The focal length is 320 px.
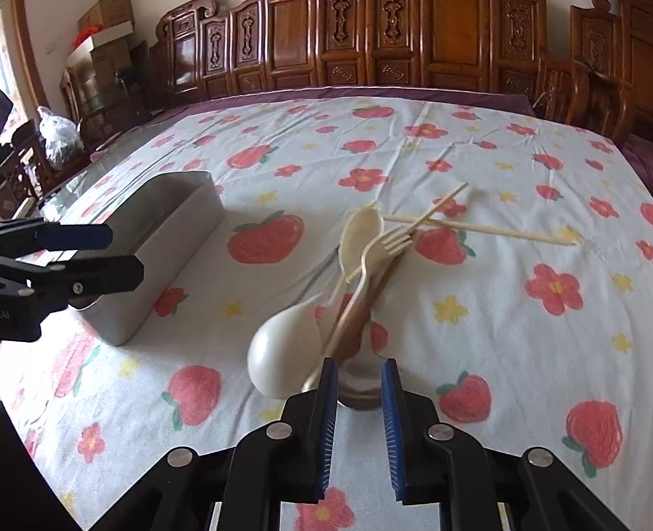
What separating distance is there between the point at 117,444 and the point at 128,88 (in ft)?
6.486

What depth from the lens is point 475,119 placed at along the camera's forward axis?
499 mm

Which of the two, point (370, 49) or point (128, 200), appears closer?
point (128, 200)

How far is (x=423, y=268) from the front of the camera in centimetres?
25.9

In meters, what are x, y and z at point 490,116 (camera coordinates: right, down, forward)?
(0.302, -0.292, 0.512)

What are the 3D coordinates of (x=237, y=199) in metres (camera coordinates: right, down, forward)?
(-0.112, -0.084, 0.392)

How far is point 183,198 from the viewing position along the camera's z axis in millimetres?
394

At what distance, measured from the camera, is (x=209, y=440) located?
18.1 cm

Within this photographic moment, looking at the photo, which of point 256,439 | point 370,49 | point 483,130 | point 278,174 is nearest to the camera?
point 256,439

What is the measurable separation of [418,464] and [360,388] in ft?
0.380

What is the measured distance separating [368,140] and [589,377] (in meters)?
0.422

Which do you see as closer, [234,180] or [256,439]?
[256,439]

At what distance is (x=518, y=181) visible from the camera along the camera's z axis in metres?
0.337

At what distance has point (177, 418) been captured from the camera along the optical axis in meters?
0.195

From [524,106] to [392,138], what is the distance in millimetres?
760

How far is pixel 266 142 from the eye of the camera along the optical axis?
519 millimetres

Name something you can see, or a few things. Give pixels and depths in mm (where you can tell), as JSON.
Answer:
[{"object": "cream spoon", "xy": [361, 235], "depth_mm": 271}, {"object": "bag", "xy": [56, 130]}, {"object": "white ladle spoon", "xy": [282, 351], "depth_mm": 198}, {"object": "plastic fork", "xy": [387, 246], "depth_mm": 264}]

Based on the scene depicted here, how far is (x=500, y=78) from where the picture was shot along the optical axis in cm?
93.9
